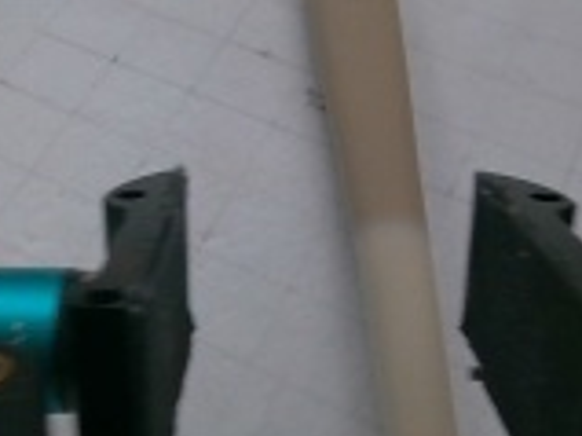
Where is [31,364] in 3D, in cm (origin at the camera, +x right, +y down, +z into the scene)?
(-2.3, 1.3, 6.8)

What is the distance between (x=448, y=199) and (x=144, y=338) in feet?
0.424

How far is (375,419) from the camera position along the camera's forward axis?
166 mm

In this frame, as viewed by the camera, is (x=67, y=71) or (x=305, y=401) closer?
(x=305, y=401)

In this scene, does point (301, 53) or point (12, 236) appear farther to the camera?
point (301, 53)

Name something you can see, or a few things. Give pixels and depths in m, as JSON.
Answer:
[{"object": "handle", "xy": [375, 177], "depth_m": 0.184}]

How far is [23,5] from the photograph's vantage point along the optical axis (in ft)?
0.725

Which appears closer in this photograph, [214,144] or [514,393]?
[514,393]

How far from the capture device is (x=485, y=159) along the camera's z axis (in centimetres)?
19.8

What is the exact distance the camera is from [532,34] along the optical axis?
218mm

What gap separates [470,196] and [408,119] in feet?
0.078

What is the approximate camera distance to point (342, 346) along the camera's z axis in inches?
6.82

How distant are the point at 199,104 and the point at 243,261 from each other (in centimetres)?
4.7

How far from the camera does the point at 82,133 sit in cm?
20.0

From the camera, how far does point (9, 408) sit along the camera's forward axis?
0.063 meters

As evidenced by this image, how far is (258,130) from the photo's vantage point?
0.201m

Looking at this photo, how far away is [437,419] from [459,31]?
0.109m

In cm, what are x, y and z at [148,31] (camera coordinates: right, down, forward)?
(-4.0, -5.2, 21.7)
